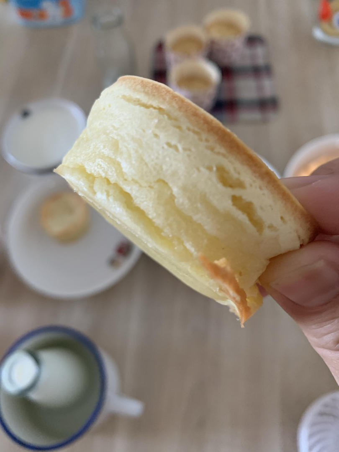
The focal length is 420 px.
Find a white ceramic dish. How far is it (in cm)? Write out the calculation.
Position in the image: (59, 258)
Edge pixels: (9, 217), (117, 281)
Size in the image = √((117 − 9)² + (281 − 217)²) = 126 px
True size ≈ 13.3 cm
Depth = focal length × true size ÷ size in the image = 420 × 13.3 ÷ 126 = 44.3 cm
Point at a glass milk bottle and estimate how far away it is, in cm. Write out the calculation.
Position in the image: (112, 46)
Edge pixels: (107, 10), (116, 79)
Size in the image = √((116 − 107)² + (79 − 10)²) = 70 px
True size ≈ 9.2 cm
Depth = focal length × true size ÷ size in the image = 420 × 9.2 ÷ 70 = 55.2 cm
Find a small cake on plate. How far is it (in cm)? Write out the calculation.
Position in the image: (64, 216)
Edge pixels: (48, 196), (80, 236)
Size in the image = √((80 − 48)² + (236 − 196)²) = 51 px
True size ≈ 5.5 cm
Depth = focal length × true size ÷ size in the image = 420 × 5.5 ÷ 51 = 45.3 cm
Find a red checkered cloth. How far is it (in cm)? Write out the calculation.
Position in the image: (238, 84)
Edge pixels: (153, 62), (276, 94)
Size in the image = √((276 − 153)² + (94 − 62)²) = 127 px
True size ≈ 16.4 cm
Depth = focal length × true size ÷ size in the image = 420 × 16.4 ÷ 127 = 54.2 cm
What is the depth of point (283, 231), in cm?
25.8
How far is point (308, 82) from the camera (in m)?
0.548
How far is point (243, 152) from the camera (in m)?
0.245
